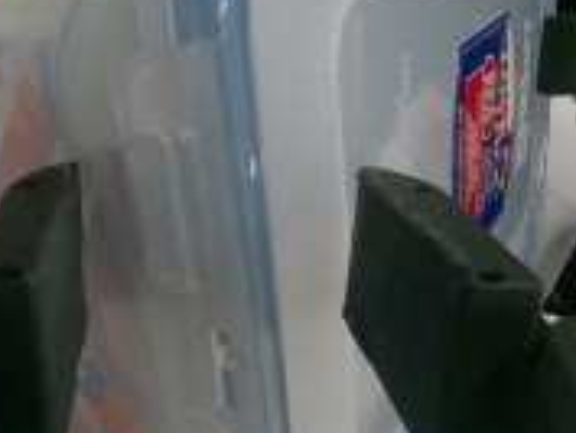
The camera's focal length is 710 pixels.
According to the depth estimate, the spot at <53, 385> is 3.1 inches from the camera.
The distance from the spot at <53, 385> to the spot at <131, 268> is 1.2 inches.
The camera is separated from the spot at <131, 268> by 4.2 inches.
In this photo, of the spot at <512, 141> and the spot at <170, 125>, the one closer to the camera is the spot at <170, 125>.
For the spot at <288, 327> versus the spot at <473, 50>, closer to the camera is the spot at <288, 327>.
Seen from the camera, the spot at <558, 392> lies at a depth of 2.9 inches.
